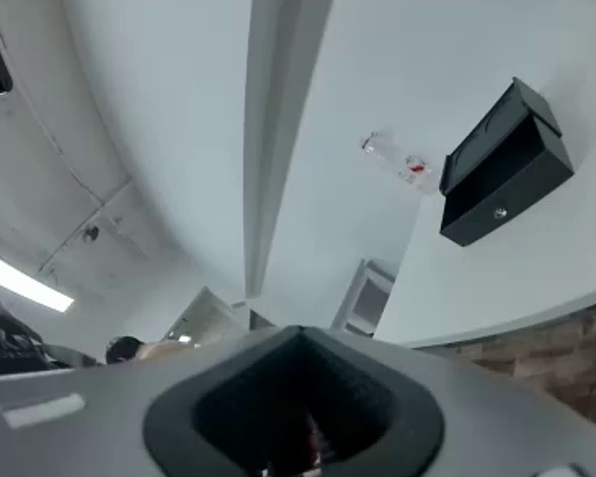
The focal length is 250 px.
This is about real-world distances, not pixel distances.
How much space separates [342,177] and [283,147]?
0.289 meters

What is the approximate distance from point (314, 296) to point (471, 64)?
199.5cm

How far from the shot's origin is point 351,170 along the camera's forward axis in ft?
3.042

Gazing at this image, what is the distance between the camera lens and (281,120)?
2.995 feet

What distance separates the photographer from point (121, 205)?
91.25 inches

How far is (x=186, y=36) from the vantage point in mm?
639

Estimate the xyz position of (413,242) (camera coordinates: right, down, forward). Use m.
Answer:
(0.344, 0.017, 0.696)

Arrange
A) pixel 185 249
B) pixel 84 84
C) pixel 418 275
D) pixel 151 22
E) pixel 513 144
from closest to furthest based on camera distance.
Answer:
pixel 513 144 < pixel 418 275 < pixel 151 22 < pixel 84 84 < pixel 185 249

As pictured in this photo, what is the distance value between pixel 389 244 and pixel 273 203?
2.208 feet

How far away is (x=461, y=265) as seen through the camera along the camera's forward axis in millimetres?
397

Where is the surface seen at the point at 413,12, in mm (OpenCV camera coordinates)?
(286, -545, 422)

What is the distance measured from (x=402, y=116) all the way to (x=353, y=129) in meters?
0.179

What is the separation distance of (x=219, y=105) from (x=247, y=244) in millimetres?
1101

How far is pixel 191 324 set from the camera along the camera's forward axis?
4.579 meters

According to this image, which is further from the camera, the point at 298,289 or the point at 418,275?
the point at 298,289

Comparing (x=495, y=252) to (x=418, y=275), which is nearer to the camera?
(x=495, y=252)

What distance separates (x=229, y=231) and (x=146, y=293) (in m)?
2.352

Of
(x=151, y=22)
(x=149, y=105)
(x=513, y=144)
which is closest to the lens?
(x=513, y=144)

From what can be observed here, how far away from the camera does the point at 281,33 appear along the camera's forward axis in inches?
24.81

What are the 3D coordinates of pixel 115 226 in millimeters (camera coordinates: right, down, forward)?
(-2029, -94, 2391)

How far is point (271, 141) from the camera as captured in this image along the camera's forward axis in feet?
3.380

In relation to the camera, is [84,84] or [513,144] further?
[84,84]

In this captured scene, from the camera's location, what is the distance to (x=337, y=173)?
3.219 ft
